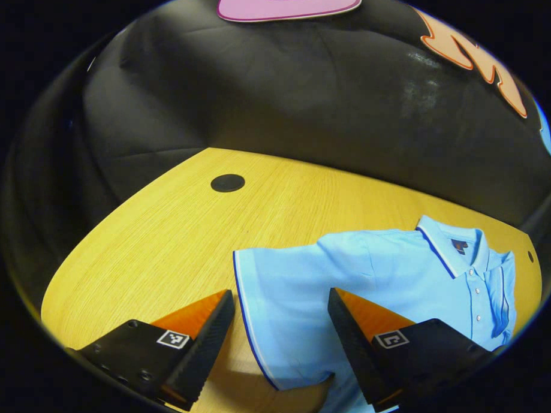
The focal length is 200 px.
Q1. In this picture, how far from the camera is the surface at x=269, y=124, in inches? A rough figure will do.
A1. Estimated at 12 in.

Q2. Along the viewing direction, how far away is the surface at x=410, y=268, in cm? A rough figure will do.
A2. 16 cm.

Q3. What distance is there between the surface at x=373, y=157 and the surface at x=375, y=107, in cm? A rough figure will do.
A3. Approximately 10 cm.

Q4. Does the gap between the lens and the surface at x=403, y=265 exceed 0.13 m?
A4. Yes

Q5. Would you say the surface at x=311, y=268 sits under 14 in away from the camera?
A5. Yes

